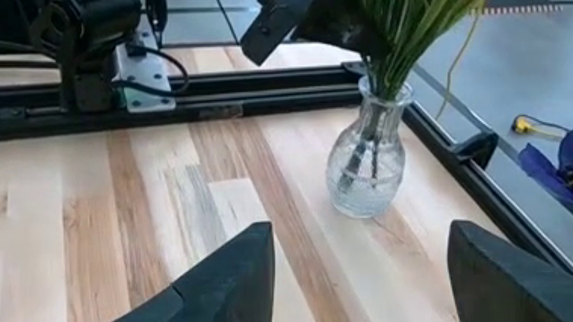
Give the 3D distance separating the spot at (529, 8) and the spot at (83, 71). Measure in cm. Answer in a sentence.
From the spot at (529, 8) to the spot at (83, 71) it is 392.2 cm.
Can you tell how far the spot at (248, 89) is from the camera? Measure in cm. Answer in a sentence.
The camera sees the spot at (248, 89) at a depth of 62.7 cm.
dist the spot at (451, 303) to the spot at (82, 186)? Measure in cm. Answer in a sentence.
distance from the spot at (451, 303) to the spot at (82, 186) is roughly 35.7 cm
